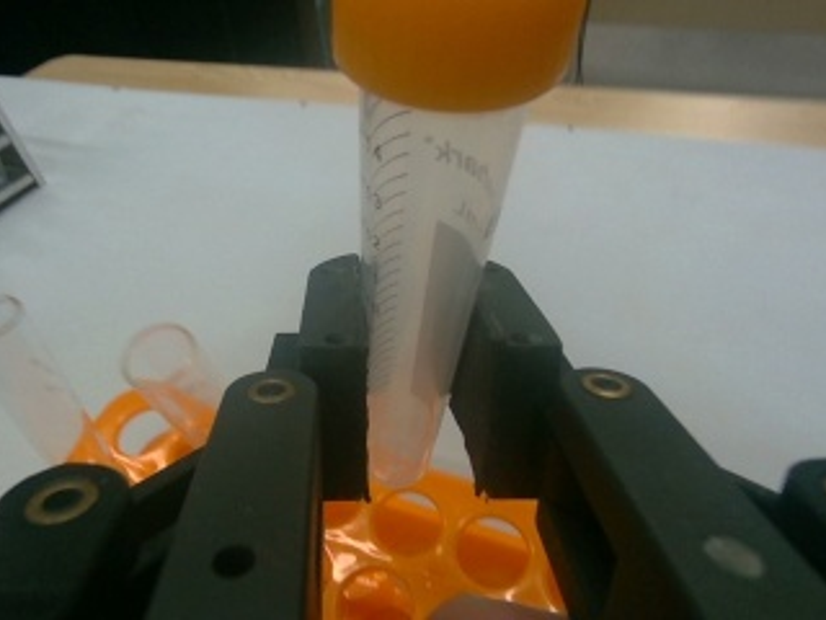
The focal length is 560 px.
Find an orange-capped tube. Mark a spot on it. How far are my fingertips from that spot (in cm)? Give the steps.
Where the fingertips would meet: at (409, 342), depth ≈ 11.2 cm
Orange-capped tube: at (445, 55), depth ≈ 4.8 cm
Forward = object depth - fingertip depth = 4.8 - 11.2 = -6.4 cm
Right of the fingertips ≈ -0.2 cm
Down from the fingertips ≈ -2.8 cm
Total distance = √(forward² + right² + down²) = √((-6.4)² + (-0.2)² + (-2.8)²) = 7.0 cm
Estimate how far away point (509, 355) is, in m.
0.077
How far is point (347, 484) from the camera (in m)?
0.084
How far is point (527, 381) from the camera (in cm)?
7.8
